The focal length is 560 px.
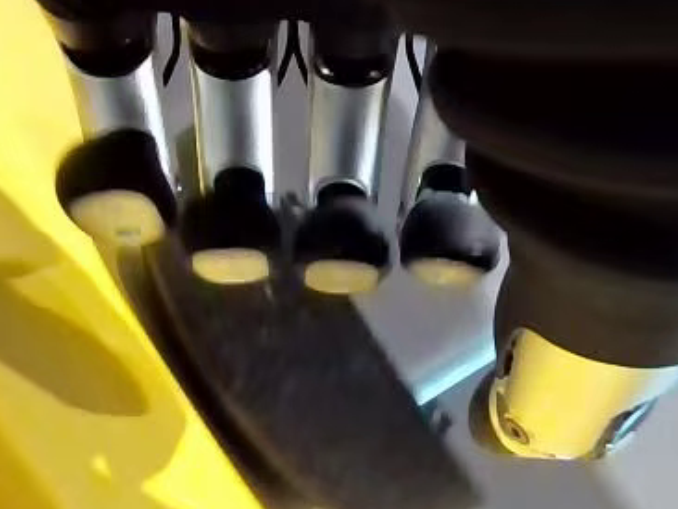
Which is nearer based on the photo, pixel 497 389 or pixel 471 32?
pixel 471 32

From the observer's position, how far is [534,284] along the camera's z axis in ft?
0.256

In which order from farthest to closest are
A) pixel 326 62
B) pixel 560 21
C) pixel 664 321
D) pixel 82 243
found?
pixel 82 243, pixel 326 62, pixel 664 321, pixel 560 21

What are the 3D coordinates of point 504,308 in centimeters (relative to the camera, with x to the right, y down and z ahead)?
(2.9, 0.9, 9.5)

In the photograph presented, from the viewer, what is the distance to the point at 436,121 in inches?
5.03

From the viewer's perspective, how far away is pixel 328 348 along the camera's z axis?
0.156m

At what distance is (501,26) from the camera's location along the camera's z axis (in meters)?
0.055

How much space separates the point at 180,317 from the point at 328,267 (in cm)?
6.7

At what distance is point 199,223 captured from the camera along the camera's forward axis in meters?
0.122

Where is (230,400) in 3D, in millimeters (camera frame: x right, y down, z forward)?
(-32, 43, 163)

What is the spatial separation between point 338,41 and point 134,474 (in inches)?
4.07

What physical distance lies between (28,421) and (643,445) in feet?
2.566

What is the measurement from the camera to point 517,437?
0.122 metres

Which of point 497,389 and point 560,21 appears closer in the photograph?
point 560,21

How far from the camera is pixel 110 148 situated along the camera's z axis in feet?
0.348

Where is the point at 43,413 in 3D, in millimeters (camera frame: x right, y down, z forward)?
(-61, 33, 118)

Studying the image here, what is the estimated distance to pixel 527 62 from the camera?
0.187 ft

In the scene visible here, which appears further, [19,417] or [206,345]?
[206,345]

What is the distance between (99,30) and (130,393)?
0.086 metres

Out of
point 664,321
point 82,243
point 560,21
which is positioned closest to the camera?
point 560,21

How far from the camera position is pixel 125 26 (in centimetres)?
9.4

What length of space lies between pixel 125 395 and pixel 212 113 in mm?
72

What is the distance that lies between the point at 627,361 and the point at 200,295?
109 mm
